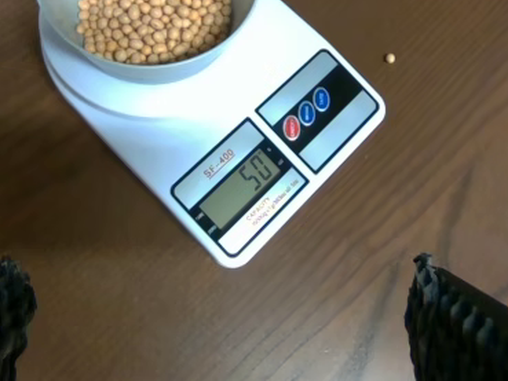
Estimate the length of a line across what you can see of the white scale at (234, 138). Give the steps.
True size ≈ 15.2 cm
Opposite edges: (122, 160), (285, 5)
Size in pixels = √((285 − 122)² + (160 − 5)²) = 225 px
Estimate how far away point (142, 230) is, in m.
0.274
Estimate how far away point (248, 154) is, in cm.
27.5
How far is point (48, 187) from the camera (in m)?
0.278
